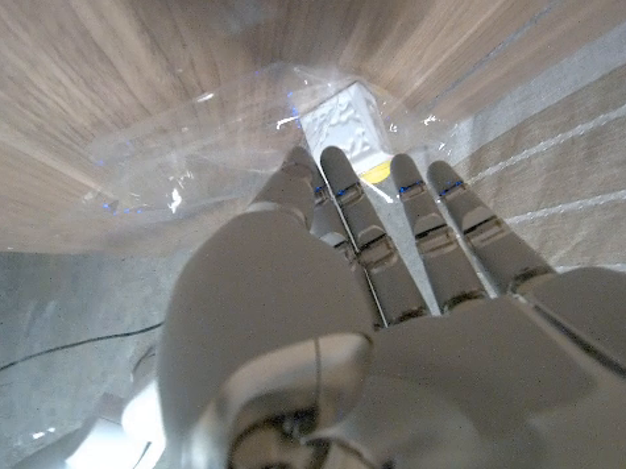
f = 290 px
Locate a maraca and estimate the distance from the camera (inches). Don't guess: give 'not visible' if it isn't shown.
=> not visible
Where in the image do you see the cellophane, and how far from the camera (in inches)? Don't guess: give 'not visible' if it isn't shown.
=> x=166, y=154, 8 inches
